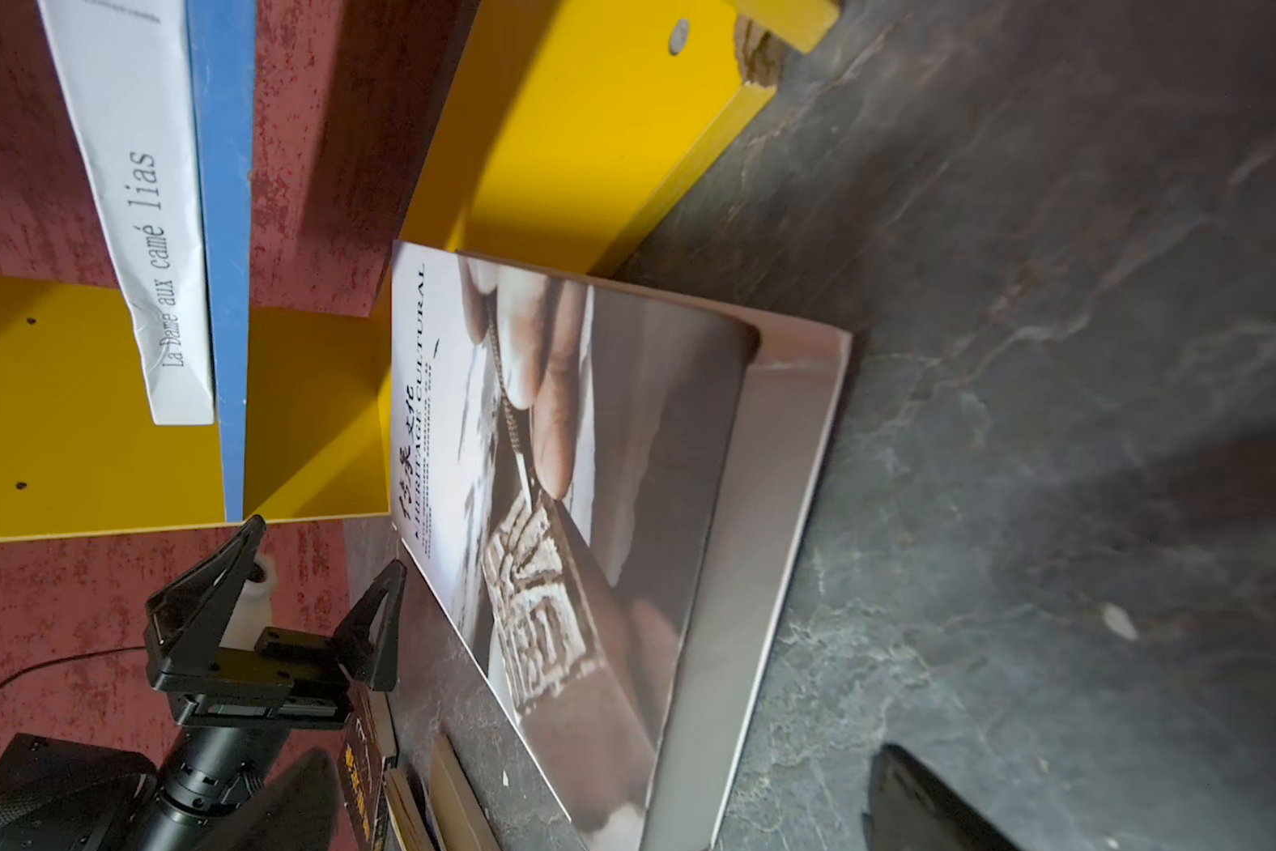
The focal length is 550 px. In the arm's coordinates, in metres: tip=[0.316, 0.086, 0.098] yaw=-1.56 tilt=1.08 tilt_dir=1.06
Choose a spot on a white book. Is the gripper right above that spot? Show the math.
White book: pixel (145, 209)
Spot straight below the gripper: (887, 685)
Error right in the image ≈ -0.127 m
Error up in the image ≈ 0.122 m
Image right, in the arm's axes = (cos(yaw), sin(yaw)) = (cos(-1.56), sin(-1.56)) = (0.011, -1.000)
Image up, in the arm's axes = (-sin(yaw), cos(yaw)) = (1.000, 0.011)
Move = error right × image right + error up × image up = -0.127 × (0.011, -1.000) + 0.122 × (1.000, 0.011) = (0.121, 0.128) m
Target = tip + move = (0.316, 0.086) + (0.121, 0.128) = (0.437, 0.214) m
Length of the move = √(0.121² + 0.128²) = 0.176 m
Lined up (within 0.02 m)? 0.176 ≥ 0.02, so no
